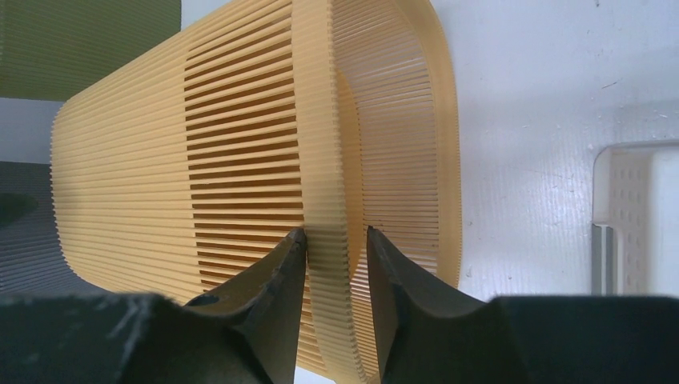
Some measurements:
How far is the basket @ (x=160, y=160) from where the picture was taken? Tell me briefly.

From the viewpoint of this photo, the basket @ (x=160, y=160) is 190 mm away.

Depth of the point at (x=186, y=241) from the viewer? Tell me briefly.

In camera coordinates, the point at (x=186, y=241) has a depth of 182 mm.

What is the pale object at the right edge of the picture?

A white plastic basket or tray

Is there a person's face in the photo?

No, there is no face in view.

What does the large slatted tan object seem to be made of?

Plastic or thin wood

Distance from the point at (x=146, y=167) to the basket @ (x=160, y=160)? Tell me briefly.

Measured point to point, the basket @ (x=160, y=160) and the point at (x=146, y=167) are 17 mm apart.

